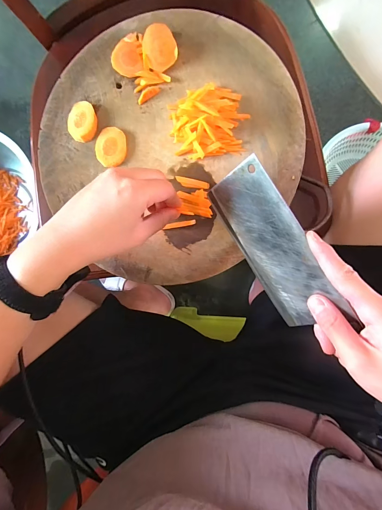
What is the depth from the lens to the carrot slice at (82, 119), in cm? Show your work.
Edges: (82, 100), (82, 143)
True span parallel to the image plane ≈ 5.6 cm
Span in the image = 143 − 100 = 43 px
Focal length ≈ 260 px
Distance = focal length × true span ÷ span in the image = 260 × 5.6 ÷ 43 = 33.9 cm
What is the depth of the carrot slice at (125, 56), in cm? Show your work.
Edges: (127, 41), (127, 77)
True span parallel to the image plane ≈ 4.6 cm
Span in the image = 77 − 41 = 36 px
Distance = focal length × true span ÷ span in the image = 260 × 4.6 ÷ 36 = 33.2 cm
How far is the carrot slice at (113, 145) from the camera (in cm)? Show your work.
Edges: (111, 127), (111, 168)
True span parallel to the image plane ≈ 5.4 cm
Span in the image = 168 − 127 = 41 px
Distance = focal length × true span ÷ span in the image = 260 × 5.4 ÷ 41 = 34.2 cm
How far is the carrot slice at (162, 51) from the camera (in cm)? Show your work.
Edges: (159, 23), (159, 73)
True span parallel to the image plane ≈ 6.1 cm
Span in the image = 73 − 23 = 50 px
Distance = focal length × true span ÷ span in the image = 260 × 6.1 ÷ 50 = 31.7 cm
